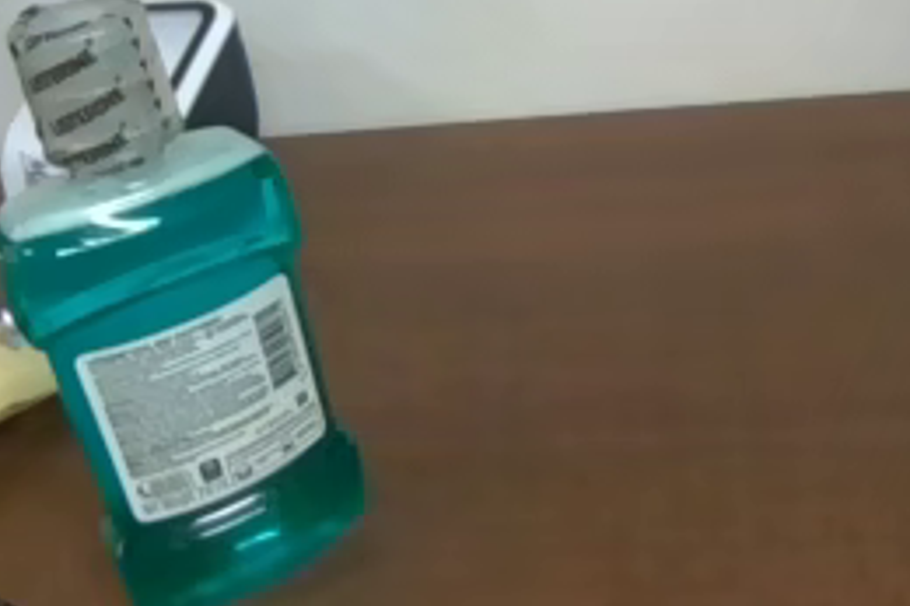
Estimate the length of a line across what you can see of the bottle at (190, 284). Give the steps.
Real size ≈ 6.8 cm
Endpoints: (29, 339), (295, 250)
Size in the image = √((295 - 29)² + (339 - 250)²) = 280 px
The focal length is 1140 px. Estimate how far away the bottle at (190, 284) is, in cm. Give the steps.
Depth = focal length · real size / size in the image = 1140 · 6.8 / 280 = 27.7 cm
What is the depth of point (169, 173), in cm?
27.9
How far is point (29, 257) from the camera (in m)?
0.271
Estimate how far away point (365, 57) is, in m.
0.625
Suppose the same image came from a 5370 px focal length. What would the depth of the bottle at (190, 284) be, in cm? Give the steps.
Depth = focal length · real size / size in the image = 5370 · 6.8 / 280 = 130.4 cm
